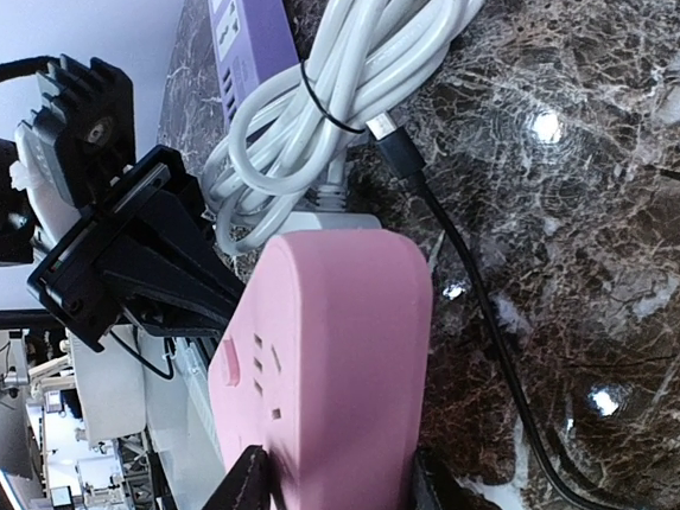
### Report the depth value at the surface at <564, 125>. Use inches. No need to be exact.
Estimated at 4 inches.

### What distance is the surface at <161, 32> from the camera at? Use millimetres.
About 569 millimetres from the camera.

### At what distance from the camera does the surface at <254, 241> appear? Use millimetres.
That's 174 millimetres.

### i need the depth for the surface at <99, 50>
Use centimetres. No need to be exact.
Estimated at 53 centimetres.

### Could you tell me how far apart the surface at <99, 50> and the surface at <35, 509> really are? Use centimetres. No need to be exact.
About 387 centimetres, straight-line.

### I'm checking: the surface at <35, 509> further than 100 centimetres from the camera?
yes

